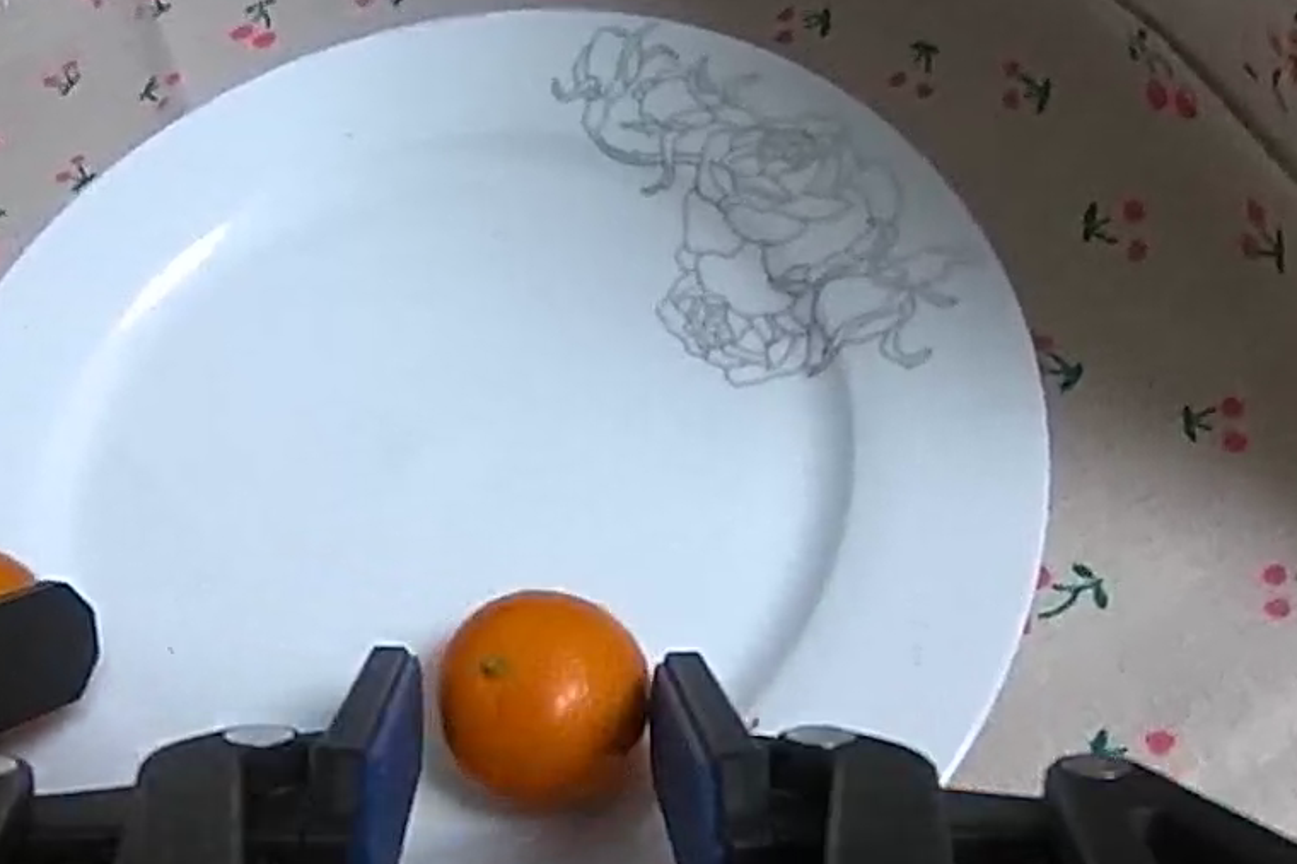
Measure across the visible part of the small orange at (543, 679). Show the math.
Real size: about 2.9 cm
Edges: (543, 591), (543, 805)
Size in pixels = 805 - 591 = 214 px
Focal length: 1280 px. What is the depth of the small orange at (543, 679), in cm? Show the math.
Distance from the camera = focal length * real size / size in pixels = 1280 * 2.9 / 214 = 17.3 cm
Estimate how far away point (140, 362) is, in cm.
24.4
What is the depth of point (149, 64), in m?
0.308
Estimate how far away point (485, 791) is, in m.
0.177
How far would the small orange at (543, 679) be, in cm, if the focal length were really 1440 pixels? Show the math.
Distance from the camera = focal length * real size / size in pixels = 1440 * 2.9 / 214 = 19.5 cm
